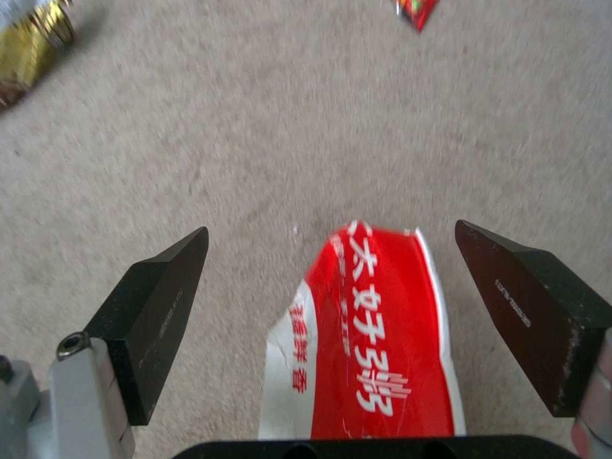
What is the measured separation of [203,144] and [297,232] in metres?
0.093

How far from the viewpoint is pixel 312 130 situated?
23.7cm

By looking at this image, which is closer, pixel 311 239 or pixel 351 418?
pixel 351 418

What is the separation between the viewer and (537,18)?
251mm

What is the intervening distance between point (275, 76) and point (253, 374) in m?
0.174

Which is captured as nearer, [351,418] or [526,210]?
[351,418]

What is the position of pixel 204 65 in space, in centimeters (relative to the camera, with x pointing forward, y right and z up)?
(26.4, -8.6, 10.5)

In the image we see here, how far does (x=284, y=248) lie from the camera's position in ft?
0.691

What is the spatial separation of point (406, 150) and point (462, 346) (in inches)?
4.19

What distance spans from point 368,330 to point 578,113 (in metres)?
0.208

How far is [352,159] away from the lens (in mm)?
228

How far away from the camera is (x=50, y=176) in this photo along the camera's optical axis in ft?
0.786

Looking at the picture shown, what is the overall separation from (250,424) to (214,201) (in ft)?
0.376

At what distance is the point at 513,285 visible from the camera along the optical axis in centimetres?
9.6

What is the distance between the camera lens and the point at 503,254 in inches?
3.94

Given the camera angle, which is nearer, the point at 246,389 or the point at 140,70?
the point at 246,389

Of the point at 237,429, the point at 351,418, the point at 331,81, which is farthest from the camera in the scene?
the point at 331,81

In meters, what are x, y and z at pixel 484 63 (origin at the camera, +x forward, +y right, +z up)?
(0.243, 0.142, 0.099)

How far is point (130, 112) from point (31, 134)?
81 millimetres

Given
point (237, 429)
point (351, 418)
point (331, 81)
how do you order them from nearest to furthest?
1. point (351, 418)
2. point (237, 429)
3. point (331, 81)

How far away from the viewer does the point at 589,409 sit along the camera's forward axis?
7.5 centimetres

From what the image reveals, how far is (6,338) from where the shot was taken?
8.02 inches

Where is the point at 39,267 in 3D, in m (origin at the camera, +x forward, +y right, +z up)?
(0.218, -0.188, -0.020)
